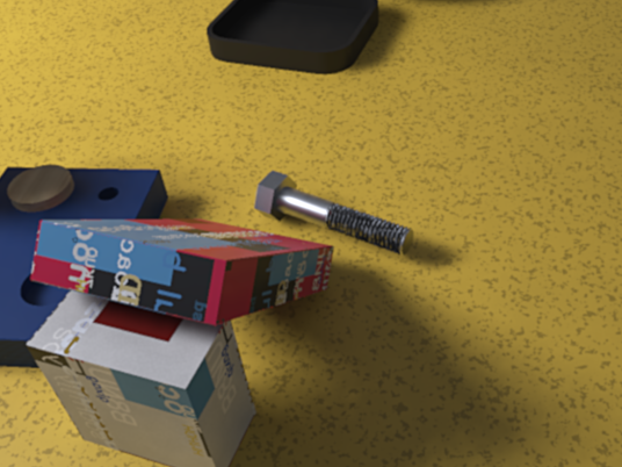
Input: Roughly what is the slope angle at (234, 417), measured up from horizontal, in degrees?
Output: ~90°
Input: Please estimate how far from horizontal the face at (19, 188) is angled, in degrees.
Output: ~0°
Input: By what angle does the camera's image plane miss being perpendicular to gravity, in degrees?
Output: ~46°
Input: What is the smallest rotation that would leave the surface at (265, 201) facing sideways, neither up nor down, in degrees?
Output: ~29°
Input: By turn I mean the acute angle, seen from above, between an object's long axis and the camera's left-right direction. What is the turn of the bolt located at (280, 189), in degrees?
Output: ~32°
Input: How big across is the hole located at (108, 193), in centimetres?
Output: ~1.2 centimetres
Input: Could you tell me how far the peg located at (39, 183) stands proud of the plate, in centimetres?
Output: ~0.6 centimetres
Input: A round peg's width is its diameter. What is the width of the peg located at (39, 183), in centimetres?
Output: ~3.5 centimetres
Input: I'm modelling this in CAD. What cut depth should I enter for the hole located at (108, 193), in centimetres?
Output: ~0.7 centimetres
